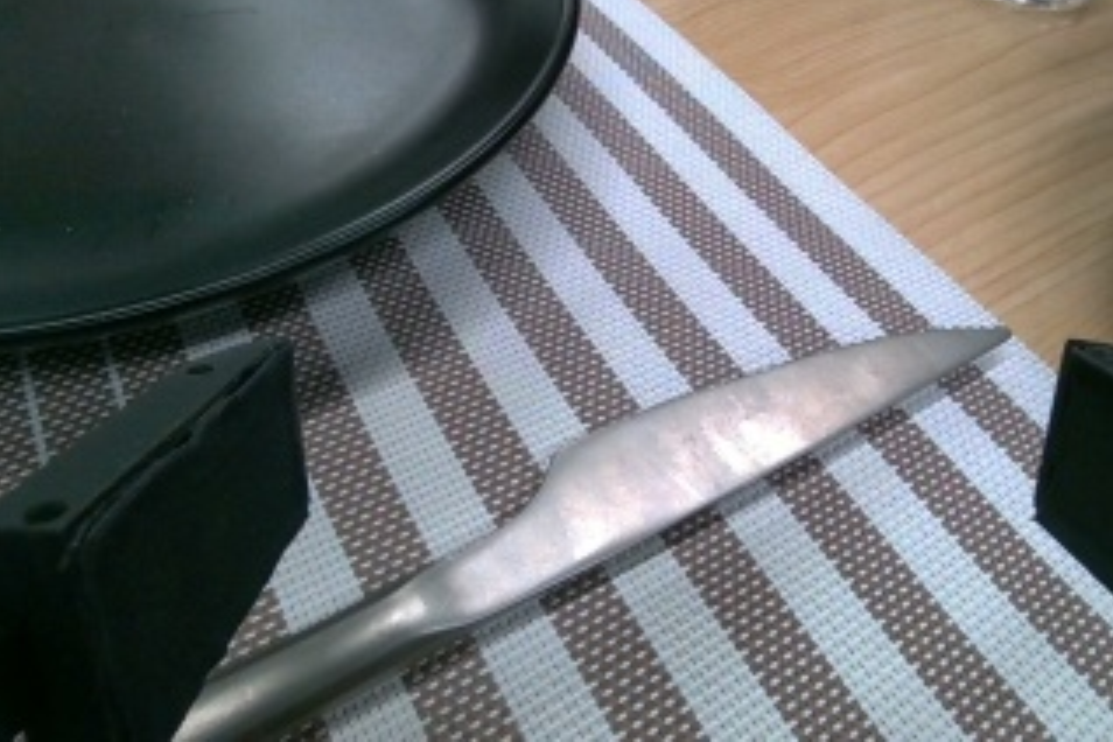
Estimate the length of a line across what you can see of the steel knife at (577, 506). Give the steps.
Physical size: about 1.9 cm
Endpoints: (553, 460), (605, 559)
Apparent size = sqrt((605 - 553)^2 + (559 - 460)^2) = 112 px
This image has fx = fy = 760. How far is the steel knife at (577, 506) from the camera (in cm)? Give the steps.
Distance = focal length * physical size / apparent size = 760 * 1.9 / 112 = 12.9 cm
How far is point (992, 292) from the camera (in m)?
0.173
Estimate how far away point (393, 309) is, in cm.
15.0
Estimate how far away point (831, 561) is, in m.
0.127
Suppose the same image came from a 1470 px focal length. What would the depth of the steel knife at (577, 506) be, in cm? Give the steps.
Distance = focal length * physical size / apparent size = 1470 * 1.9 / 112 = 24.9 cm
